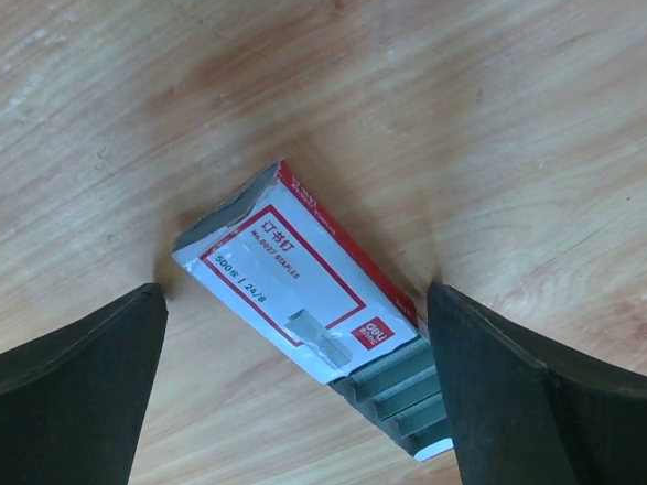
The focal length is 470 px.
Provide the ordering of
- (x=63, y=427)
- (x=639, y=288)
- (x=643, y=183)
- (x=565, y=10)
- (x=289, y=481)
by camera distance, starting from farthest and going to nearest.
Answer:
1. (x=289, y=481)
2. (x=639, y=288)
3. (x=643, y=183)
4. (x=565, y=10)
5. (x=63, y=427)

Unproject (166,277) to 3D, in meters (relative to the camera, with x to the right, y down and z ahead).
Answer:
(-0.049, 0.011, 0.146)

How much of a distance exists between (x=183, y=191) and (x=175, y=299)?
4.0 centimetres

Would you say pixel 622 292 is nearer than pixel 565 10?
No

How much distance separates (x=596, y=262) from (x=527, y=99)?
60mm

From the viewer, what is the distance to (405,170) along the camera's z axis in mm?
129

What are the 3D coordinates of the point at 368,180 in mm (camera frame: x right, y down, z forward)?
(12, -17, 130)

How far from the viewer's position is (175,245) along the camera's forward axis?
0.130 metres

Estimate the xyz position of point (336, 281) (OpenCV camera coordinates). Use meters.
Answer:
(0.003, 0.010, 0.128)

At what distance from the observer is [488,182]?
132 mm

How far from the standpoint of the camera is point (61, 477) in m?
0.083

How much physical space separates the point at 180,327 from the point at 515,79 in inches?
4.88

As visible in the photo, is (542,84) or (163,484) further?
(163,484)

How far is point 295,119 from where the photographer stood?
12.0cm

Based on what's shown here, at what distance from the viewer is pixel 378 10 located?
0.351 feet

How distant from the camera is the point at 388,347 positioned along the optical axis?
143mm

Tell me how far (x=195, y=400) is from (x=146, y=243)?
0.072m

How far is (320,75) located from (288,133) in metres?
0.017

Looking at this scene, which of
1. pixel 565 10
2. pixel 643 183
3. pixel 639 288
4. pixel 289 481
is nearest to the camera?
pixel 565 10

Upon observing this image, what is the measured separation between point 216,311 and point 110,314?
46 millimetres

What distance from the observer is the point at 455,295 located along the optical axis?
0.129 metres

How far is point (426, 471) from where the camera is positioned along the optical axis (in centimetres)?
20.7

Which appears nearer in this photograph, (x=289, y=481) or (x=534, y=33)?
(x=534, y=33)
